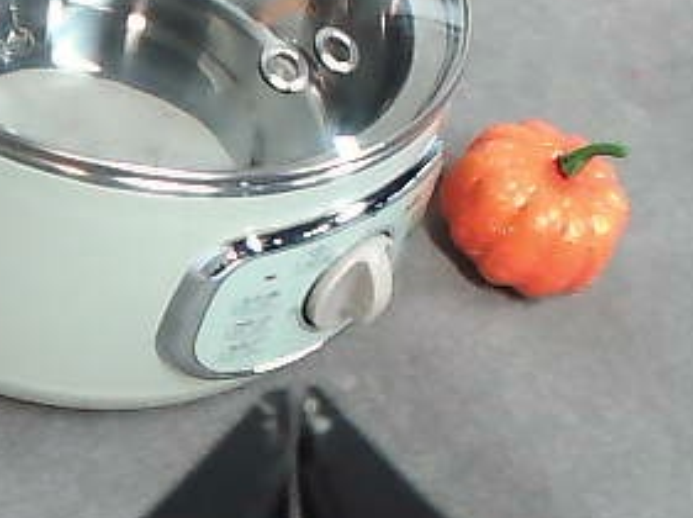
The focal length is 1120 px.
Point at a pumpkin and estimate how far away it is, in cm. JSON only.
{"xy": [533, 208], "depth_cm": 47.9}
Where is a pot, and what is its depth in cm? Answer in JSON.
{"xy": [65, 223], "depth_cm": 31.1}
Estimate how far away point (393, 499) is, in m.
0.102
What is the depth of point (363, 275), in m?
0.359
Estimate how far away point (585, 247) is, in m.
0.484
